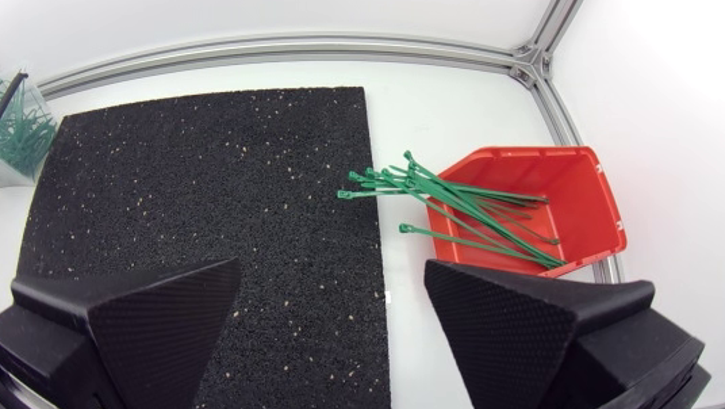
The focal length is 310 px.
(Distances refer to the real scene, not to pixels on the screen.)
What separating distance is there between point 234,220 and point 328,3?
37.7 centimetres

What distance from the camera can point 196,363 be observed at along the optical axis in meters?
0.070

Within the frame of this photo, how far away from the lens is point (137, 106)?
401 millimetres

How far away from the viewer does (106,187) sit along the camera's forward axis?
33.8cm

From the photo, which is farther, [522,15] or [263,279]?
[522,15]

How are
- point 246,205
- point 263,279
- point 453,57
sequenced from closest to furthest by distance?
point 263,279 < point 246,205 < point 453,57

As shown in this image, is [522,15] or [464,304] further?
[522,15]

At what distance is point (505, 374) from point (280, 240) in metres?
0.314

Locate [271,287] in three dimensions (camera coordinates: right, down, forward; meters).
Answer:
(-0.100, 0.094, 0.324)

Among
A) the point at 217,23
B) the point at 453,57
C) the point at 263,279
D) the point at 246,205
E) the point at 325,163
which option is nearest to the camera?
the point at 263,279

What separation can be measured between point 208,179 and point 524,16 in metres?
0.618

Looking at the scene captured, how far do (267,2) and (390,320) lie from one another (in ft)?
1.663

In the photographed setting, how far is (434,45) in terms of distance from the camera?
498mm

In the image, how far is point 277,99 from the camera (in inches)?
16.94

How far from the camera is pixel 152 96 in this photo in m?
0.426

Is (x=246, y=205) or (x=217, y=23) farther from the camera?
(x=217, y=23)

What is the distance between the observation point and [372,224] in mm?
369

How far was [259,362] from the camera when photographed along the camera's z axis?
0.289 meters

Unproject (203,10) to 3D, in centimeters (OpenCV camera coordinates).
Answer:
(-26.5, -32.9, 39.4)

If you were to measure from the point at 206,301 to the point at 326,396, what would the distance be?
272mm

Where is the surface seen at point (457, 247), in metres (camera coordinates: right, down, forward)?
(0.100, 0.045, 0.311)

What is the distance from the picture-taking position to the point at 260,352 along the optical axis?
29.3 cm

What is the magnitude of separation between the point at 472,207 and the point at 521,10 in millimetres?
417
